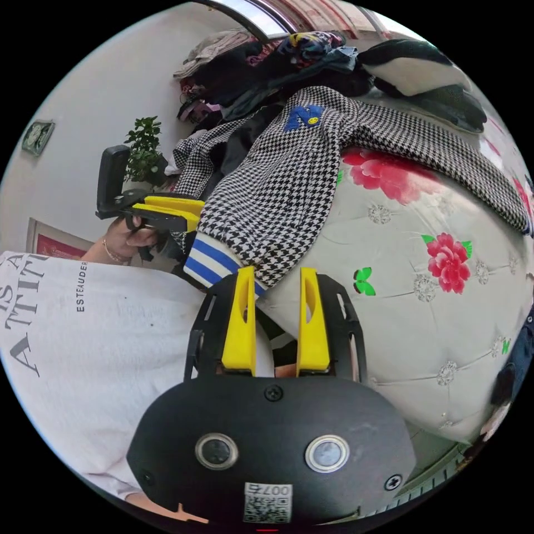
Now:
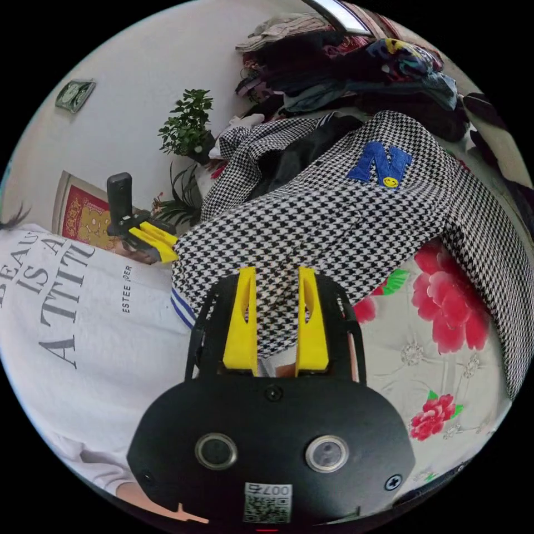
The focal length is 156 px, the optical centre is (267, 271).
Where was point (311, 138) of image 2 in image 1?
[247, 125]
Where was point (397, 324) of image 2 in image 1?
[364, 206]
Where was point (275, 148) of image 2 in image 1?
[221, 141]
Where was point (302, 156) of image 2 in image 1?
[243, 139]
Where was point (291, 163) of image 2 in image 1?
[236, 145]
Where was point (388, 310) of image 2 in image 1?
[350, 199]
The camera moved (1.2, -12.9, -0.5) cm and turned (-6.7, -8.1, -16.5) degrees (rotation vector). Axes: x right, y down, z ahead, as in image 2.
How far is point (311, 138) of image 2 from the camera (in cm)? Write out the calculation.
In image 1: (247, 125)
Lens distortion: too large to triangulate
Depth by eye ≈ 26.8 cm
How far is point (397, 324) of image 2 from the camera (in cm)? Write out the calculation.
In image 1: (364, 206)
Lens distortion: too large to triangulate
Depth by eye ≈ 15.1 cm
